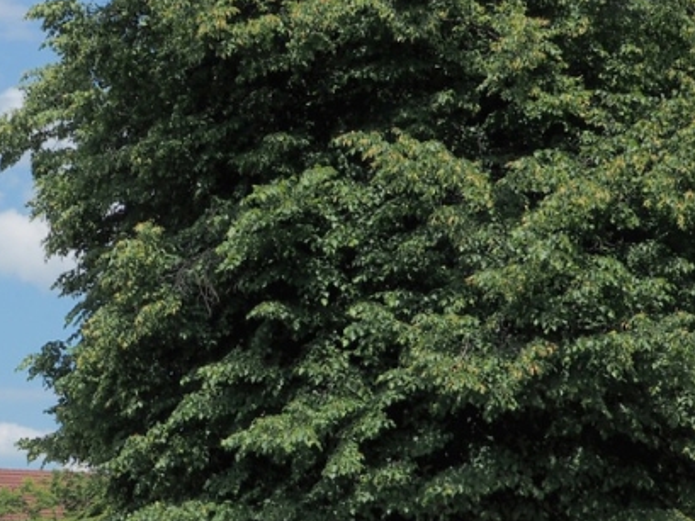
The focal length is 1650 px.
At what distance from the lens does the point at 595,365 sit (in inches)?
533

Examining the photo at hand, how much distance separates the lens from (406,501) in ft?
45.4

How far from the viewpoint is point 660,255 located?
14462 mm

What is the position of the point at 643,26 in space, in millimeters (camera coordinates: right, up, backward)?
(2682, 2131, -14974)

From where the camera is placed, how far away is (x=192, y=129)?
15.5 m

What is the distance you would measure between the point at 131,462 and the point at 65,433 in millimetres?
1691

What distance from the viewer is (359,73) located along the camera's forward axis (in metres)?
14.9

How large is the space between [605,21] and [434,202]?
8.33 feet

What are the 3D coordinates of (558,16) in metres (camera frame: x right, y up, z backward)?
(1.93, 2.24, -15.16)

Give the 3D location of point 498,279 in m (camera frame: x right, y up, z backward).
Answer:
(1.21, -0.15, -13.22)

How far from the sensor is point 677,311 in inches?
559

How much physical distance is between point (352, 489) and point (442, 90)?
3.69 meters

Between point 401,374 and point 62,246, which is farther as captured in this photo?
point 62,246

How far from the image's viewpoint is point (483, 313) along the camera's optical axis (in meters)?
14.0

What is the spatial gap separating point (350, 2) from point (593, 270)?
10.0ft

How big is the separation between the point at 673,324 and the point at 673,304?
0.85 metres

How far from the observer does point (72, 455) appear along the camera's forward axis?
17150mm

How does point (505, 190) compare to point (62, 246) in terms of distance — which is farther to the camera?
point (62, 246)

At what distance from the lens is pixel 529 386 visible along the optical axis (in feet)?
45.4

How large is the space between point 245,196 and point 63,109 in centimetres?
246
